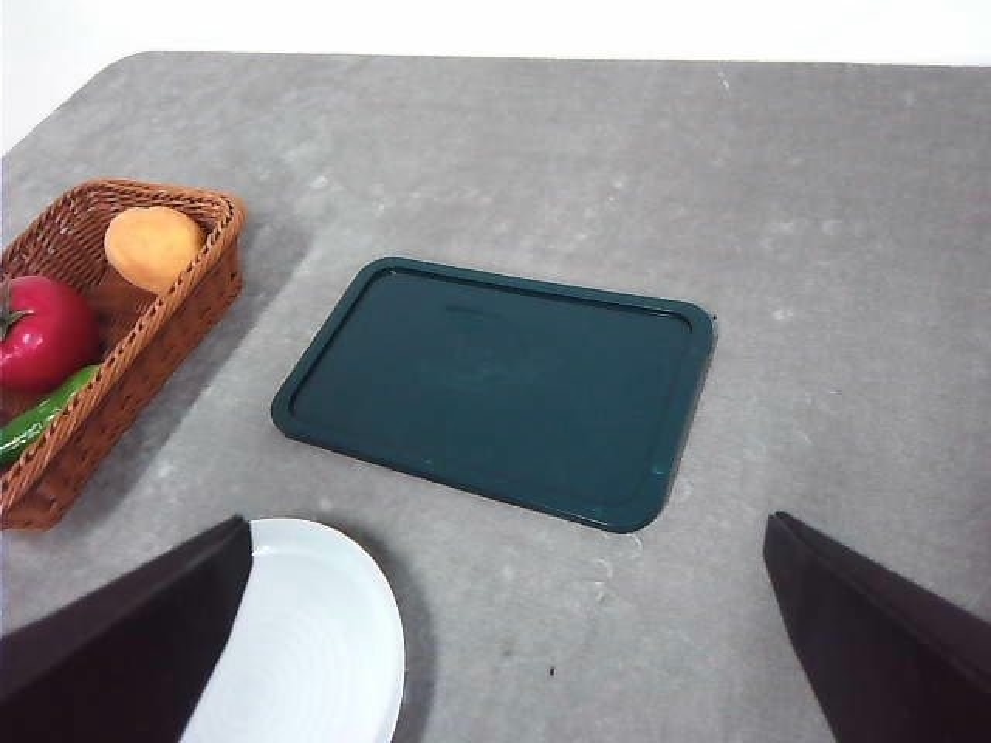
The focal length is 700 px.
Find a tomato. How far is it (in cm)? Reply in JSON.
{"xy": [50, 339], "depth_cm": 48.2}
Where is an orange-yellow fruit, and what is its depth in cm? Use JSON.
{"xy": [149, 243], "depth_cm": 50.4}
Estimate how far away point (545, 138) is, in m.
0.594
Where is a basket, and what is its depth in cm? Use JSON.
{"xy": [149, 332], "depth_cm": 46.1}
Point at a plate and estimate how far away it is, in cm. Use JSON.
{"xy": [312, 666], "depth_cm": 36.2}
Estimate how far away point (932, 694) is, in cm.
8.1
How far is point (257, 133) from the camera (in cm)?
69.3
